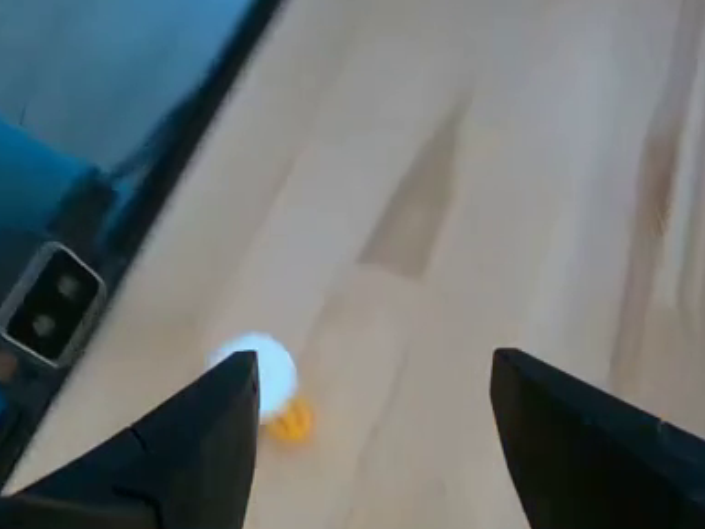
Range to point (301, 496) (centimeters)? 22.7
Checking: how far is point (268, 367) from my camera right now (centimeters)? 18.9
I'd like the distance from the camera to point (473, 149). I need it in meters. 0.295
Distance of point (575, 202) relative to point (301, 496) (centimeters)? 17.7
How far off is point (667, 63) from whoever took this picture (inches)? 12.2
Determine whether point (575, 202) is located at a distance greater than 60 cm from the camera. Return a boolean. false
